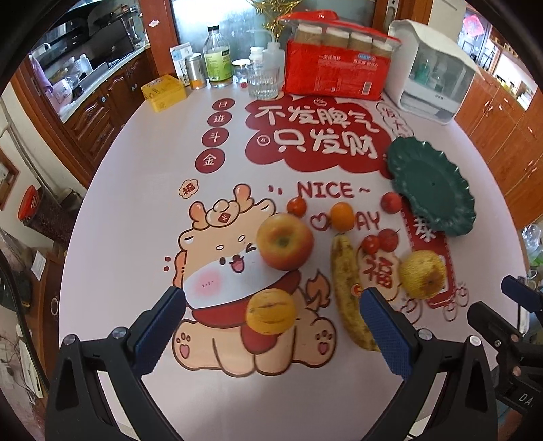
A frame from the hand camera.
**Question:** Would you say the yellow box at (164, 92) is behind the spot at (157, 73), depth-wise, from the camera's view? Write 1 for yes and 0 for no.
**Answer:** 0

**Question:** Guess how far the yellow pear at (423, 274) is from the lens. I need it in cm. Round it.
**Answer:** 20 centimetres.

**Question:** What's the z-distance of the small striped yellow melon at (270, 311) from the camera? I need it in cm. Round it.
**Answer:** 19 centimetres.

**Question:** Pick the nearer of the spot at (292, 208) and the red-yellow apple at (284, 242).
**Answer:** The red-yellow apple at (284, 242).

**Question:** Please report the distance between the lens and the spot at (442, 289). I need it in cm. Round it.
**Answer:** 24 centimetres.

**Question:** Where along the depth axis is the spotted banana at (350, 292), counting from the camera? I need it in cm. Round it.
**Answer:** 21 centimetres.

